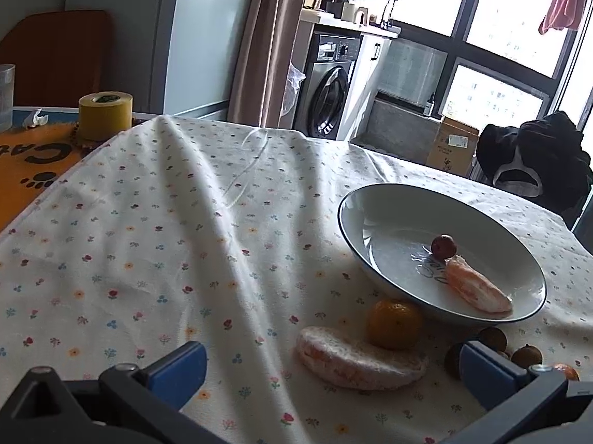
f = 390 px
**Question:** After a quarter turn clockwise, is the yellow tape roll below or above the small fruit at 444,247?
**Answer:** Above

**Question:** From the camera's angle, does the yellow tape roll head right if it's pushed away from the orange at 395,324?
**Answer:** No

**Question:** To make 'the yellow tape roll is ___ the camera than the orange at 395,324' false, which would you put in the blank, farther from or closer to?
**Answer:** Closer to

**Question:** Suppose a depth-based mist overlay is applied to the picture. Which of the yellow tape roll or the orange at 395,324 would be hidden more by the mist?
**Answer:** The yellow tape roll

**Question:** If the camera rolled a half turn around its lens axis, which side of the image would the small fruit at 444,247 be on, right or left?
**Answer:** Left

